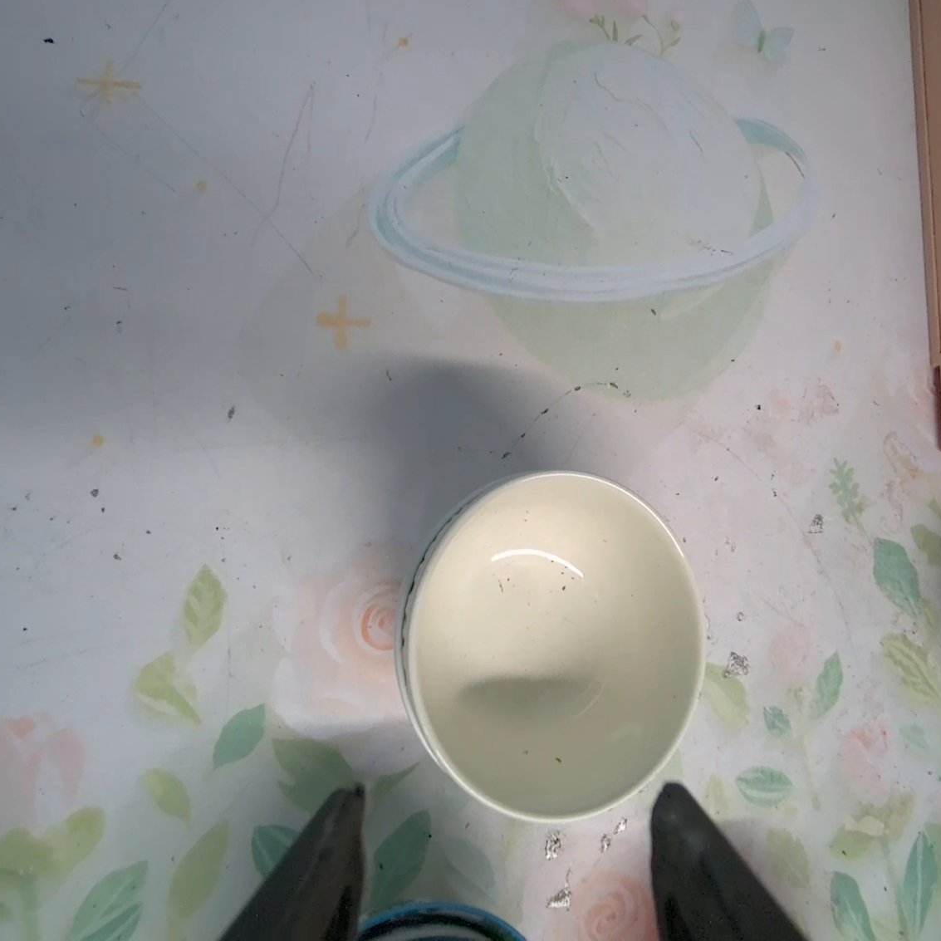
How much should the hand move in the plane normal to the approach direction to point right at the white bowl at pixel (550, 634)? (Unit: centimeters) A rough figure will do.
right by 2 centimeters; down by 10 centimeters
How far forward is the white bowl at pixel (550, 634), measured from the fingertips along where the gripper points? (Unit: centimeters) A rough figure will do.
14 centimeters
